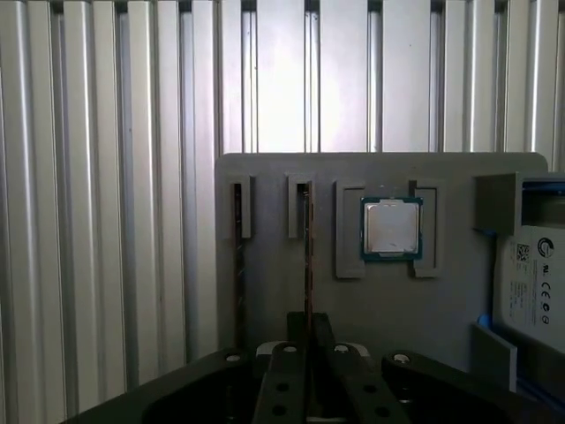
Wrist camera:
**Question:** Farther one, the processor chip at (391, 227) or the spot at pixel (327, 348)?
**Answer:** processor chip at (391, 227)

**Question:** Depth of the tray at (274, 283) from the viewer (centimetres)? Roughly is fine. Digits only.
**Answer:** 21

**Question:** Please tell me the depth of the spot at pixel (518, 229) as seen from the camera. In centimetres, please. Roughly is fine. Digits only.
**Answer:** 18

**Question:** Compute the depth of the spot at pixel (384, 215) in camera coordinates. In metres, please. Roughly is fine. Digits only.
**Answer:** 0.20

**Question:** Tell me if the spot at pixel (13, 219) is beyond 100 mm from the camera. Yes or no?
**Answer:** yes

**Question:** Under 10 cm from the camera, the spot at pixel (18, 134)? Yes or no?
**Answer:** no

